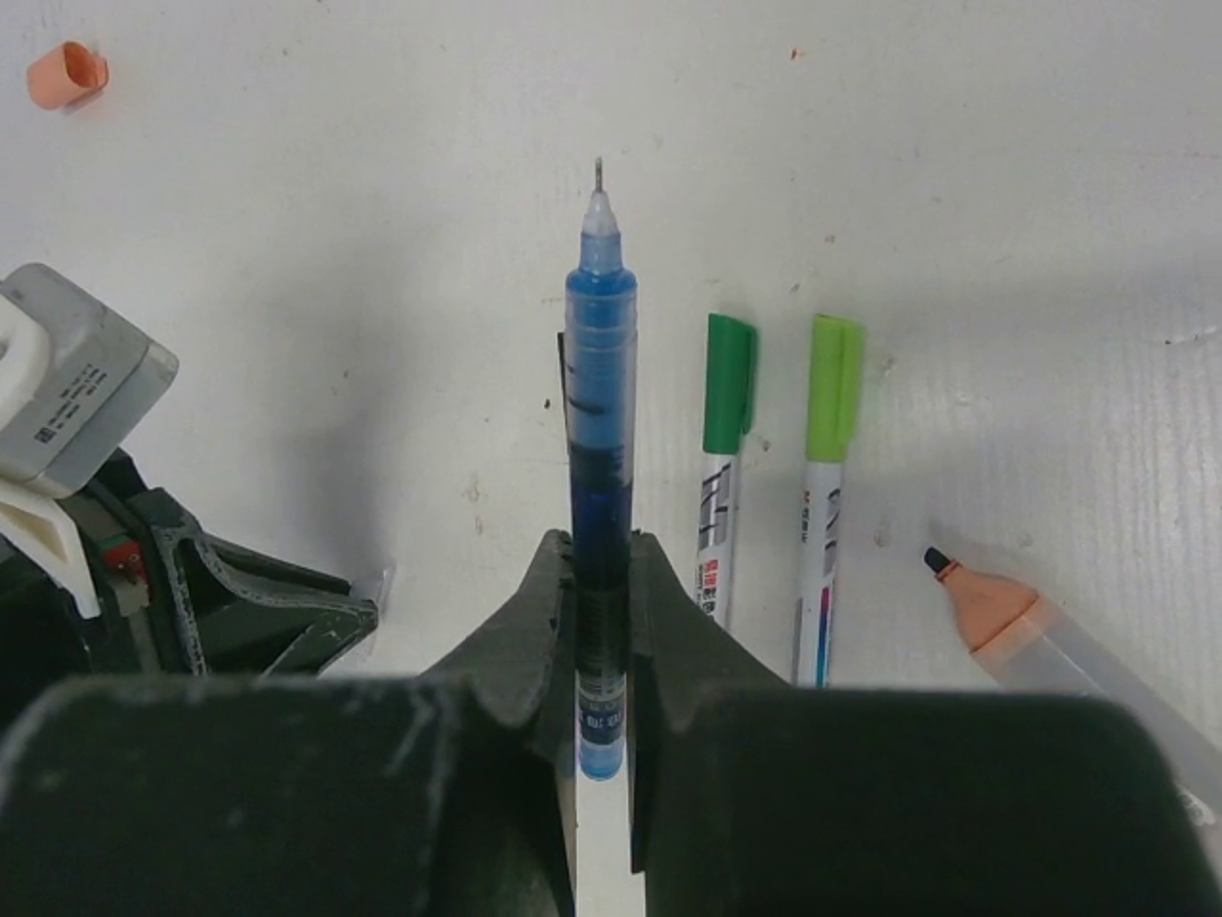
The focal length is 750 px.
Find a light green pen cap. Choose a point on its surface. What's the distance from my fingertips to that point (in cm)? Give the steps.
Where the fingertips would meet: pixel (606, 551), depth ≈ 14.9 cm
Light green pen cap: pixel (837, 339), depth ≈ 20.4 cm
Ahead = object depth - fingertip depth = 20.4 - 14.9 = 5.5 cm
Right of the fingertips ≈ 6.3 cm
Down from the fingertips ≈ -5.2 cm
Distance = √(ahead² + right² + down²) = √(5.5² + 6.3² + (-5.2)²) = 9.8 cm
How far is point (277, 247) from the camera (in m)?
0.33
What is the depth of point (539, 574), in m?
0.12
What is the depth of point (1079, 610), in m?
0.19
